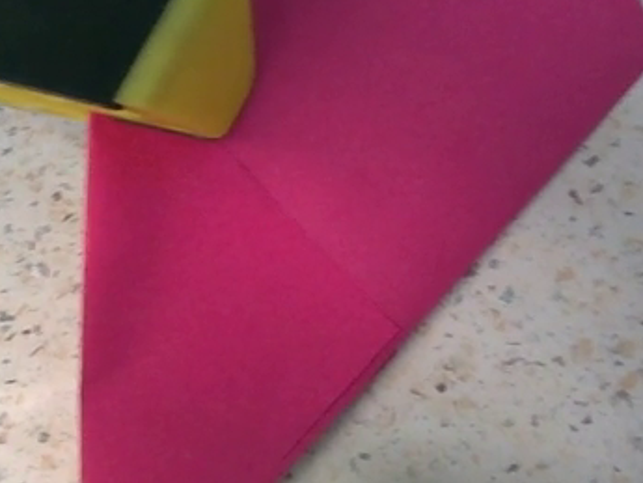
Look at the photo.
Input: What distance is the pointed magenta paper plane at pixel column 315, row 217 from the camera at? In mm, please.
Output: 169
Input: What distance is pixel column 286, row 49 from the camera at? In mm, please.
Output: 182
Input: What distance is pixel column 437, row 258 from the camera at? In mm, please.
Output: 167
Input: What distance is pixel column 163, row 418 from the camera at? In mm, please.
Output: 153
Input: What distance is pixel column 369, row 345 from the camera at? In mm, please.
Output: 160
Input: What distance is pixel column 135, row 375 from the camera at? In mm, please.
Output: 157
